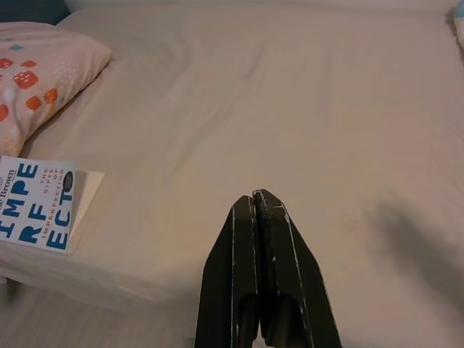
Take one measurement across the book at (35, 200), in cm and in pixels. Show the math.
True span ≈ 14.6 cm
Opposite edges: (31, 246), (39, 161)
Span in the image = √((39 - 31)² + (246 - 161)²) = 85 px
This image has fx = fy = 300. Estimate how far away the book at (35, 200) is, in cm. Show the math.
Distance = focal length · true span / span in the image = 300 · 14.6 / 85 = 51.5 cm
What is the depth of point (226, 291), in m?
0.067
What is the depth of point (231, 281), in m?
0.069
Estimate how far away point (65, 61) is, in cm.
67.3
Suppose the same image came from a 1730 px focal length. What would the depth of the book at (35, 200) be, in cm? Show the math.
Distance = focal length · true span / span in the image = 1730 · 14.6 / 85 = 297.2 cm
